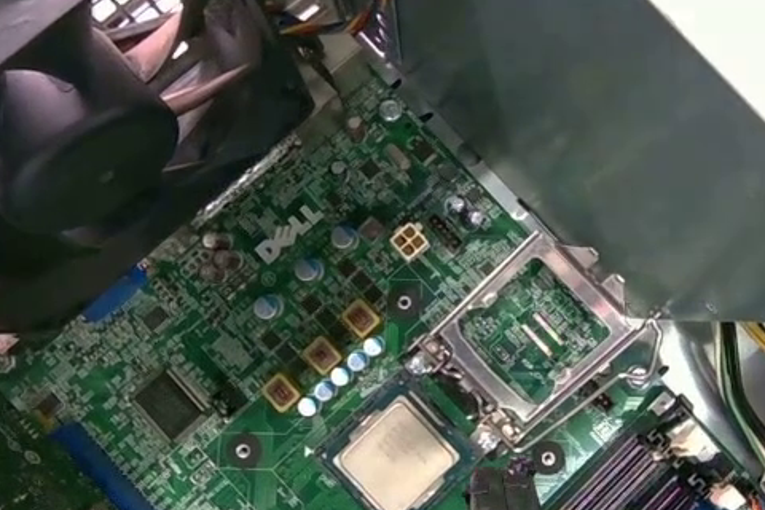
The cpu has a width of 3 cm.
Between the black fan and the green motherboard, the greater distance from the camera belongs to the green motherboard.
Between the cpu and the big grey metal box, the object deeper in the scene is the cpu.
